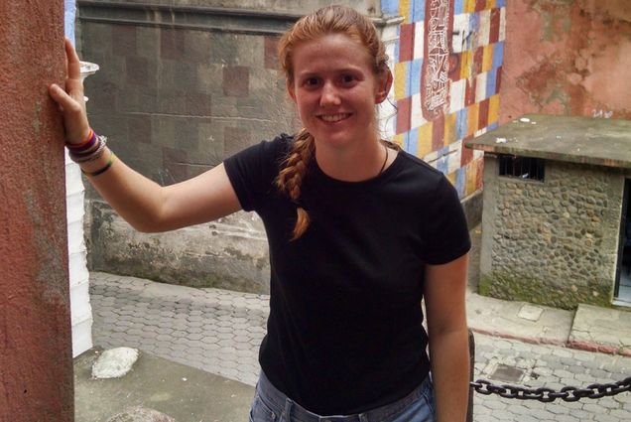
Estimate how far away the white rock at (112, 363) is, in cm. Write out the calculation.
Edges: (92, 365), (137, 360)
Actual span ≈ 22.5 cm
Apparent span = √((137 − 92)² + (365 − 360)²) = 45 px
Focal length ≈ 880 px
Depth = focal length × actual span ÷ apparent span = 880 × 22.5 ÷ 45 = 440.0 cm
